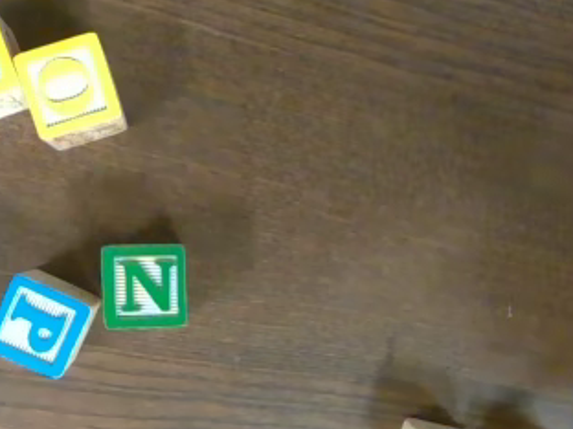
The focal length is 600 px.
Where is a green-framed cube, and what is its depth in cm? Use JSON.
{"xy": [144, 268], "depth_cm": 21.6}
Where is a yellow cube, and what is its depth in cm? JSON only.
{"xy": [63, 70], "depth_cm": 20.6}
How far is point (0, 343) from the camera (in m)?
0.21
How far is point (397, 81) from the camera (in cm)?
24.8
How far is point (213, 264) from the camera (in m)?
0.25
